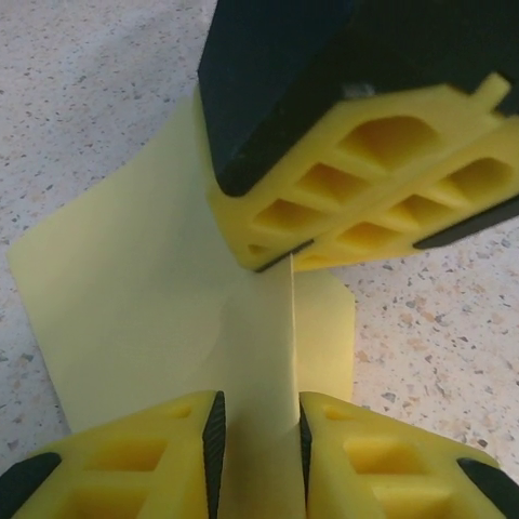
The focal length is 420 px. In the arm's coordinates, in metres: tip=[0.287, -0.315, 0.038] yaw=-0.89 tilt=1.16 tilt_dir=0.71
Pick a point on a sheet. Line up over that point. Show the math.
Sheet: at (143, 313)
Going straight down, the gripper lands at: (257, 413)
Gap right in the picture ≈ -0.039 m
Gap up in the picture ≈ 0.039 m
Picture right, in the arm's axes = (cos(yaw), sin(yaw)) = (cos(-0.89), sin(-0.89)) = (0.629, -0.777)
Picture up, in the arm's axes = (-sin(yaw), cos(yaw)) = (0.777, 0.629)
Move = gap right * picture right + gap up * picture up = -0.039 * (0.629, -0.777) + 0.039 * (0.777, 0.629) = (0.006, 0.055) m
Goal = tip + move = (0.287, -0.315) + (0.006, 0.055) = (0.293, -0.260) m
Length of the move = sqrt(0.006^2 + 0.055^2) = 0.055 m
Lined up before the move (within 0.02 m)? 0.055 >= 0.02, so no
